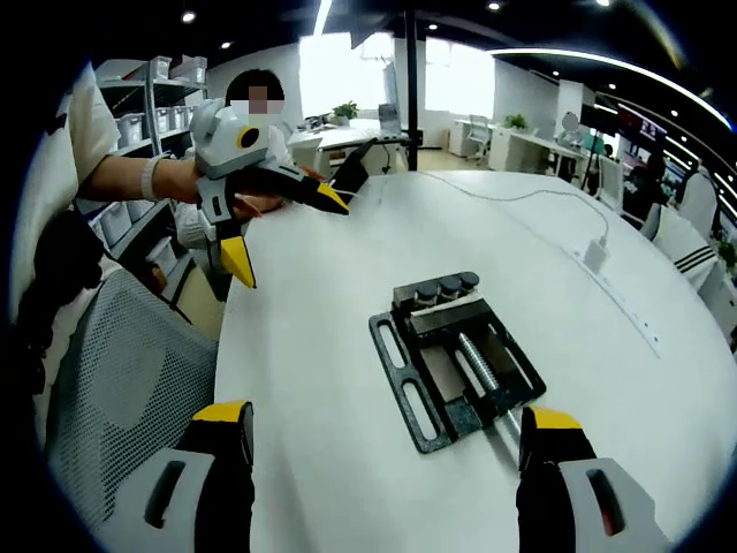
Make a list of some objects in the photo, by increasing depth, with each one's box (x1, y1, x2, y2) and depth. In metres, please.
1. metal storage shelf: [161, 251, 193, 302], 1.360 m
2. white desk: [287, 120, 401, 176], 2.188 m
3. green potted plant: [333, 101, 358, 126], 2.509 m
4. green potted plant: [503, 114, 529, 131], 2.699 m
5. white office chair: [469, 115, 491, 165], 3.206 m

